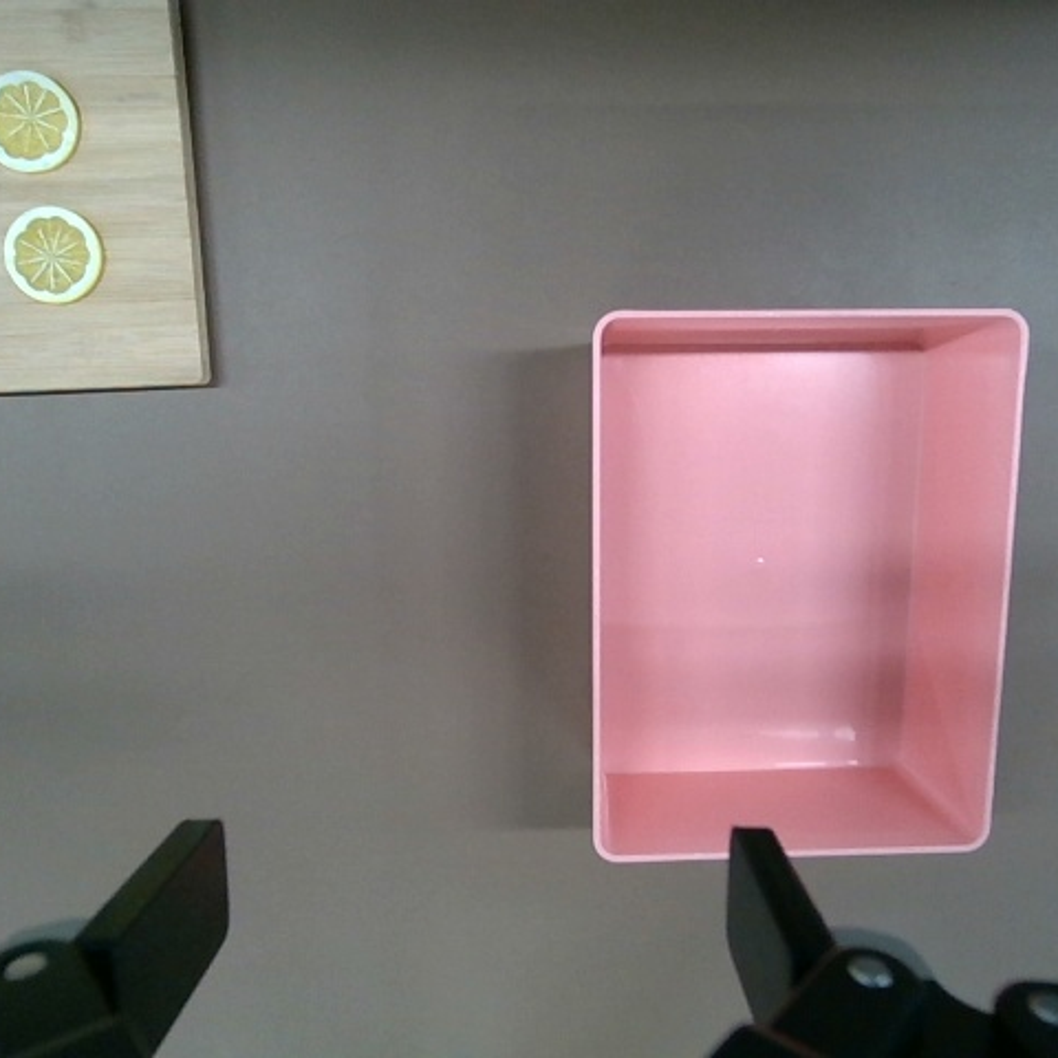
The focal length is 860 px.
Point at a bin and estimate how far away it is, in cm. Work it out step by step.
Pixel: (953, 574)
Opposite edges: (594, 586), (1008, 586)
Size in the image = 1008 - 594 = 414 px
Actual size ~ 25.6 cm
Distance = focal length * actual size / size in the image = 860 * 25.6 / 414 = 53.2 cm
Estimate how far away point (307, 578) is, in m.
0.582
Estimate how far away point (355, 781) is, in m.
0.605
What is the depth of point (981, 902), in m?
0.631
